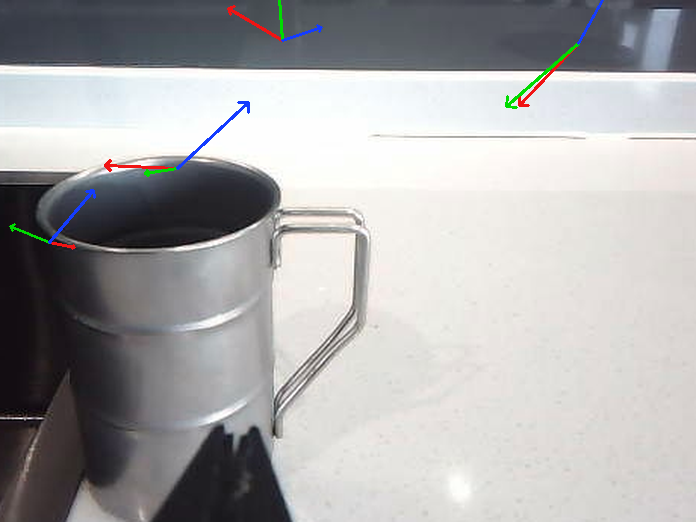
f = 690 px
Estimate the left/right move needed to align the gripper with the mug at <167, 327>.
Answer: Left: 32 millimetres
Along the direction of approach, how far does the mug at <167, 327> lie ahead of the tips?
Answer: 85 millimetres
